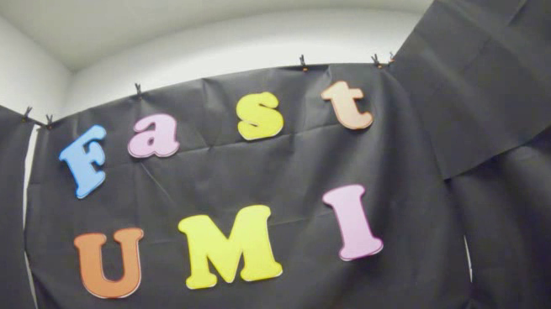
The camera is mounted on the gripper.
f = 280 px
Measured in 3D, the distance from point (x=296, y=283) to point (x=334, y=165) is 52.9cm.
From the viewpoint of this photo, point (x=415, y=214) is 94.1cm away.
In this image, the depth of point (x=482, y=210) is roughly 76.4cm.
From the viewpoint of this photo, point (x=296, y=283) is 82.9cm away.
The vector from point (x=159, y=97) to point (x=284, y=150) has a length of 66.9cm.
The photo places point (x=284, y=150) at a depth of 108.9cm.
